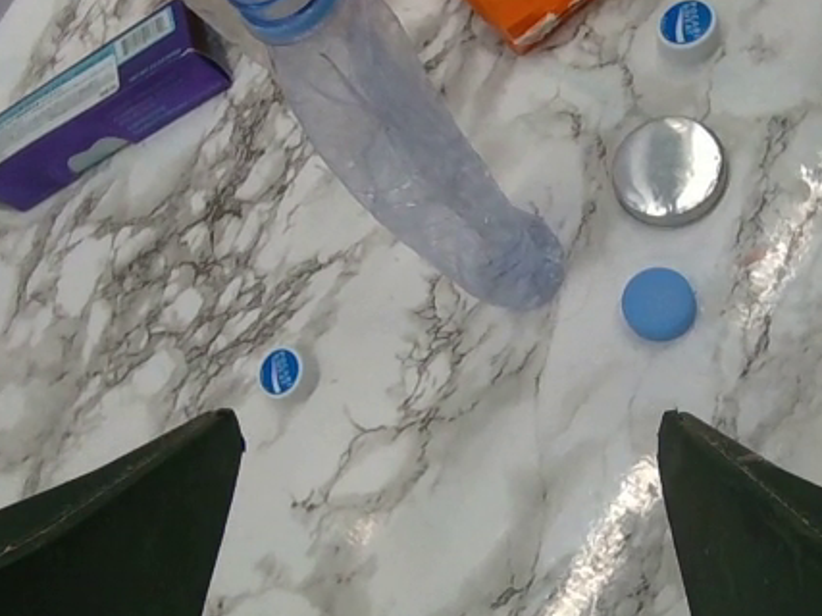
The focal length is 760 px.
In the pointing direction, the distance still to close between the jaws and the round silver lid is 20.2 cm.
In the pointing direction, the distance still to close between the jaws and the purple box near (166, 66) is 34.1 cm.
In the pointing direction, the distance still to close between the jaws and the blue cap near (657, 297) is 15.0 cm.
